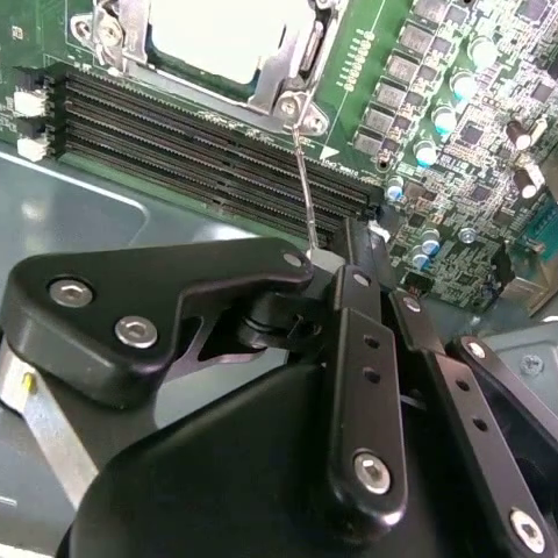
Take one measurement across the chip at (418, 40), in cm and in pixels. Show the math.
Physical span ≈ 1.0 cm
Endpoints: (402, 32), (429, 46)
Span in the image = √((429 - 402)² + (46 - 32)²) = 30 px
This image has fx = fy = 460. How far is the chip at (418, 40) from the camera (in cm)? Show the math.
Depth = focal length × physical span / span in the image = 460 × 1.0 / 30 = 15.3 cm
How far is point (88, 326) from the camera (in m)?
0.070
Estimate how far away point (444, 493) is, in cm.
7.6
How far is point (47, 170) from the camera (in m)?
0.207
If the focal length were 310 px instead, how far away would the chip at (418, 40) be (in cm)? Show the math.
Depth = focal length × physical span / span in the image = 310 × 1.0 / 30 = 10.3 cm
